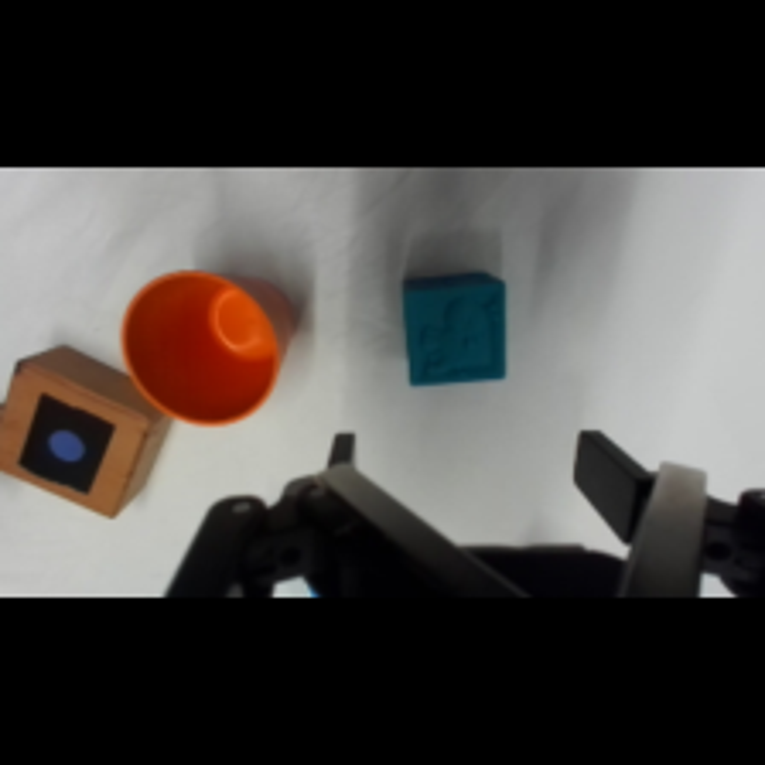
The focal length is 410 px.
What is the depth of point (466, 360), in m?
0.235
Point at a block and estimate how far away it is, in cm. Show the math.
Pixel: (73, 425)
Opposite edges: (53, 490), (106, 367)
Apparent span = sqrt((106 - 53)^2 + (490 - 367)^2) = 134 px
Actual span: about 9.1 cm
Depth = focal length * actual span / apparent span = 410 * 9.1 / 134 = 27.8 cm
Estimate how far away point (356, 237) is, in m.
0.263
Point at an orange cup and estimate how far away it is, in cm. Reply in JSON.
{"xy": [206, 350], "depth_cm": 26.8}
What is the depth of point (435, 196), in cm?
25.5
